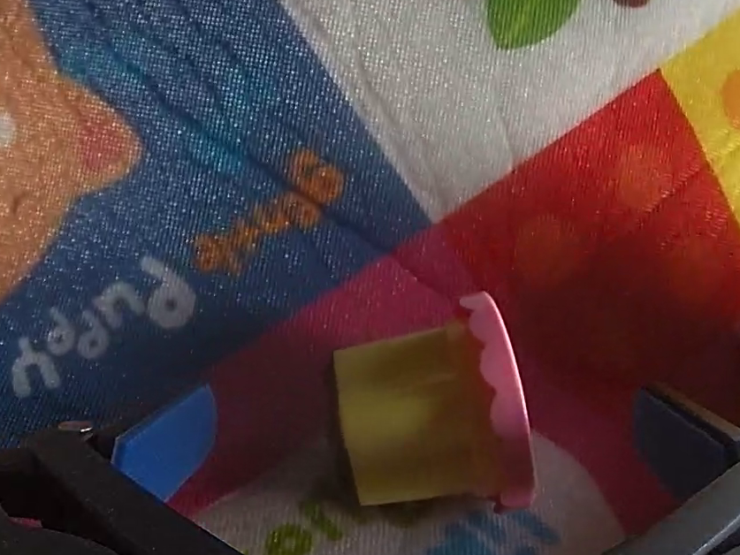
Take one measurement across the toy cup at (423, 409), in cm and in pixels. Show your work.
Actual span ≈ 4.1 cm
Edges: (338, 421), (524, 396)
Span in the image = √((524 - 338)² + (421 - 396)²) = 188 px
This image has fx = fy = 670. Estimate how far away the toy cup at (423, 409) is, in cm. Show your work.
Depth = focal length · actual span / span in the image = 670 · 4.1 / 188 = 14.6 cm
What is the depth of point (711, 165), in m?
0.217
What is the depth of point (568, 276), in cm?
21.2
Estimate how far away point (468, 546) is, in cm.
15.3
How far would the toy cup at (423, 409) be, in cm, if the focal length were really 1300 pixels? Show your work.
Depth = focal length · actual span / span in the image = 1300 · 4.1 / 188 = 28.4 cm
